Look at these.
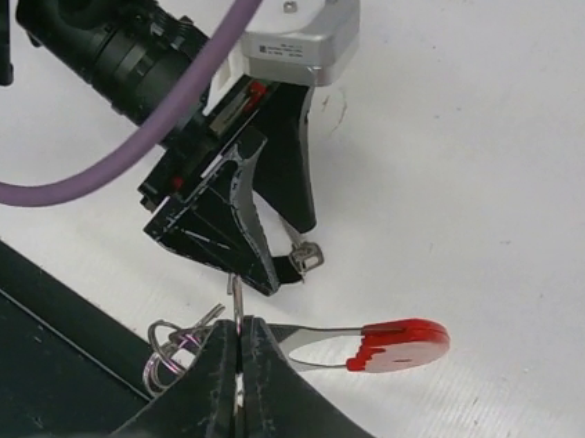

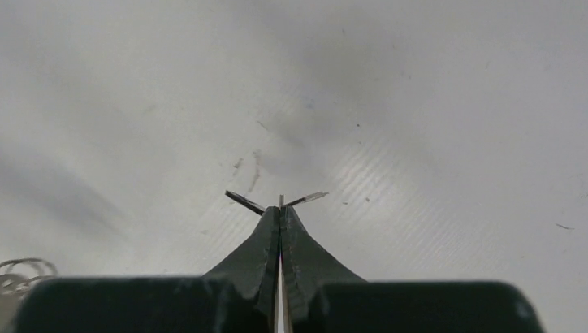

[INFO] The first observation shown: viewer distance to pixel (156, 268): 463 mm
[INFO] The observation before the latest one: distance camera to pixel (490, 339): 412 mm
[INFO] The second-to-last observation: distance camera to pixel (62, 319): 464 mm
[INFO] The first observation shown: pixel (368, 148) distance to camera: 466 mm
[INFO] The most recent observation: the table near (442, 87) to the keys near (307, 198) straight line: 124 mm
